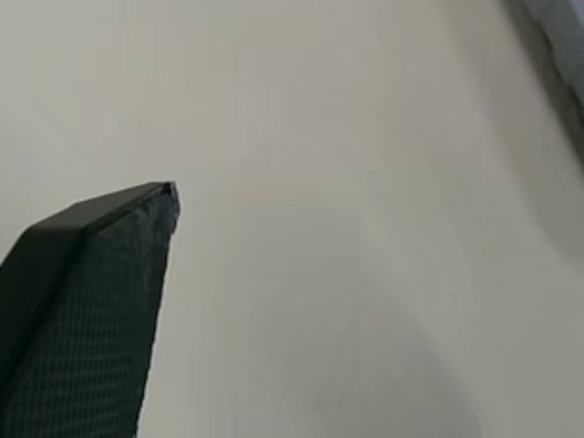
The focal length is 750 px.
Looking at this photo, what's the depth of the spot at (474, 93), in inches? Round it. Approximately 8 in.
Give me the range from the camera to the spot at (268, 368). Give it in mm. It's 144 mm away.
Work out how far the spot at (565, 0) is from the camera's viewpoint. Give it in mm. 201 mm.
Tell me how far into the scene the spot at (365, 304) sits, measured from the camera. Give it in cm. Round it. It's about 16 cm away.
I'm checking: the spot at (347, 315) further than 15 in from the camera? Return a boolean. false
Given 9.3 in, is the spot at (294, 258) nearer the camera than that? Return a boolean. true
